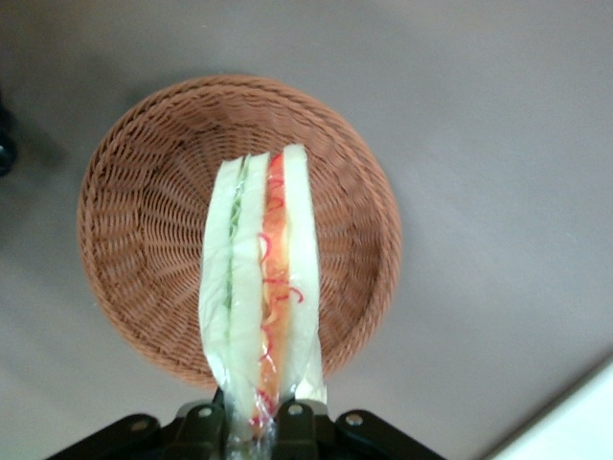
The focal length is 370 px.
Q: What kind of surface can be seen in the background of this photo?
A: The background is a plain, smooth grey surface.
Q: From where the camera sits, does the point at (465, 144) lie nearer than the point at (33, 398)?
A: Yes
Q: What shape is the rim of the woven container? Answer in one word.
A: Round
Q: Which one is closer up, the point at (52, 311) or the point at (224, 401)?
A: point at (224, 401)
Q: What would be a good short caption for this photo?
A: A gripper holds a plastic-wrapped sandwich over a wicker basket.
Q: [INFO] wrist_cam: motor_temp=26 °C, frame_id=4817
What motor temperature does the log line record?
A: The log line records a motor temperature of 26 °C.
